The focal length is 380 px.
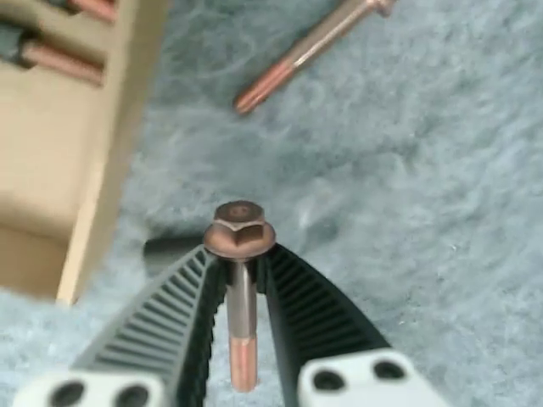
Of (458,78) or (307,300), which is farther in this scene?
(458,78)

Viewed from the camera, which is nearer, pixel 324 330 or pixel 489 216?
pixel 324 330

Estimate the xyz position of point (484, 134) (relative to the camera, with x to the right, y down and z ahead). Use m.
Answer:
(0.095, -0.030, 0.167)

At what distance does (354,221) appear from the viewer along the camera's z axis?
179 mm

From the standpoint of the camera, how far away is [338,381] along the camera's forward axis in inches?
2.93

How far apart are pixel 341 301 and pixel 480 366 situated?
0.160 metres

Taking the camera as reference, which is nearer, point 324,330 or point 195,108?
point 324,330

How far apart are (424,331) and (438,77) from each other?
125 millimetres

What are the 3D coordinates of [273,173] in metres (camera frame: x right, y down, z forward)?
(0.004, -0.013, 0.172)

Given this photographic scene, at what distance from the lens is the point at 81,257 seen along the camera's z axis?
0.146 metres

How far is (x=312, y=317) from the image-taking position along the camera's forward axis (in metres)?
0.094

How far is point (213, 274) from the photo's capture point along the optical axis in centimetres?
11.0

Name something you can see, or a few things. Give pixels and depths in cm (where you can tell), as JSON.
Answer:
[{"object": "copper bolt", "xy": [241, 297], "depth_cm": 12.2}, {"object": "sleeve", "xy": [163, 249], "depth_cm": 17.8}, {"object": "cardboard box", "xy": [81, 178]}]

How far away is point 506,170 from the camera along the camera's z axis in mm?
173

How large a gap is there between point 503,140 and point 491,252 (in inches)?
2.15

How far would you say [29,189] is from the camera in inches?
6.88

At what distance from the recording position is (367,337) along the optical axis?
0.086 m

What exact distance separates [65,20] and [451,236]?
19.0cm
